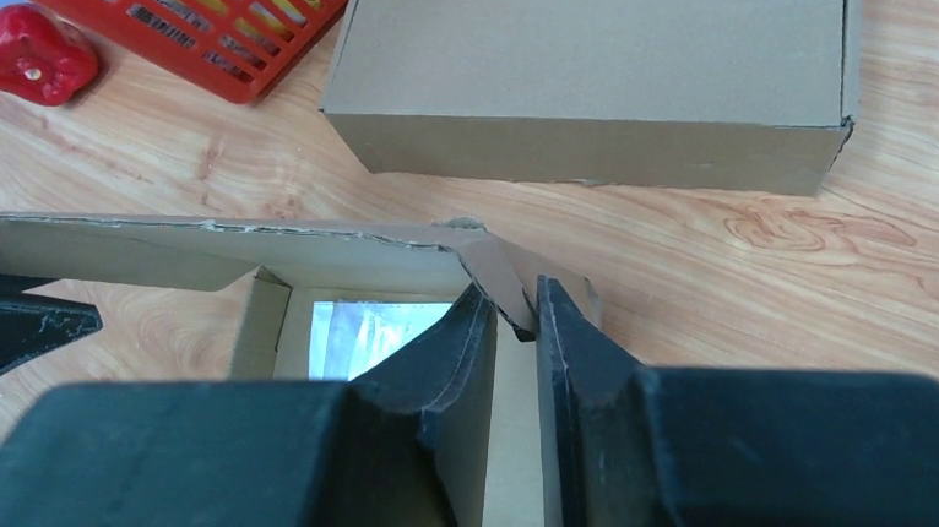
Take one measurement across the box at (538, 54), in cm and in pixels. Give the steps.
Actual span ≈ 26.0 cm
Edges: (337, 47), (859, 67)
Span in pixels = √((859 − 337)² + (67 − 47)²) = 522 px
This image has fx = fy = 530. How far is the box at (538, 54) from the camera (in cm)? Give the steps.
Distance = focal length × actual span / span in pixels = 530 × 26.0 / 522 = 26.4 cm
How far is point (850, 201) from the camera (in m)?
0.255
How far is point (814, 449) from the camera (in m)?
0.031
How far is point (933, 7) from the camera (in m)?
0.272
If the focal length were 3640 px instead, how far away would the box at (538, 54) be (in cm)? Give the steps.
Distance = focal length × actual span / span in pixels = 3640 × 26.0 / 522 = 181.3 cm
